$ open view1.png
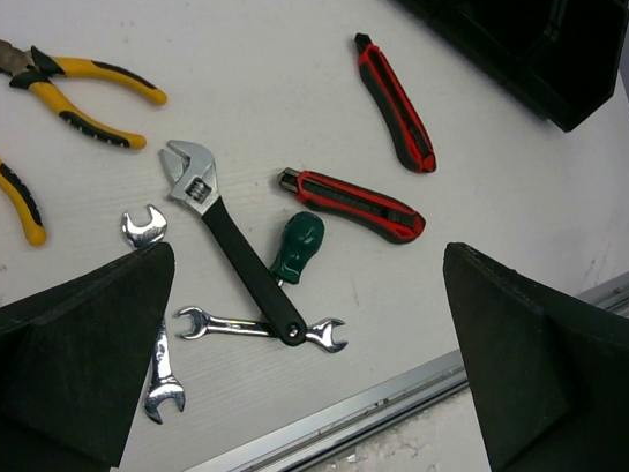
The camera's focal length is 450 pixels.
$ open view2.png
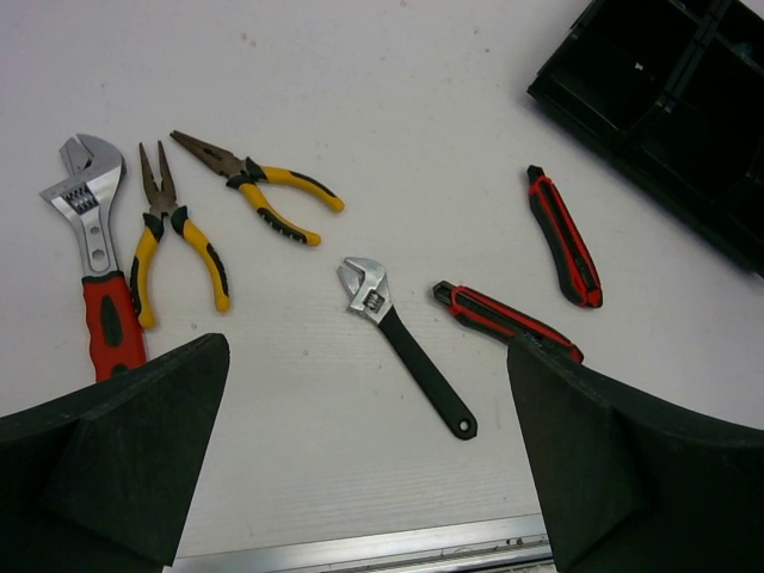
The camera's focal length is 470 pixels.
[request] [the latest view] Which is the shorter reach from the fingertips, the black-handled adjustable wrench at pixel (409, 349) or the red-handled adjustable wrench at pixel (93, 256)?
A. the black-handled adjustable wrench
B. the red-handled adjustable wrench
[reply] A. the black-handled adjustable wrench
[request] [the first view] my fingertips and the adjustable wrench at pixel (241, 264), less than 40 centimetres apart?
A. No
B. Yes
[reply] B. Yes
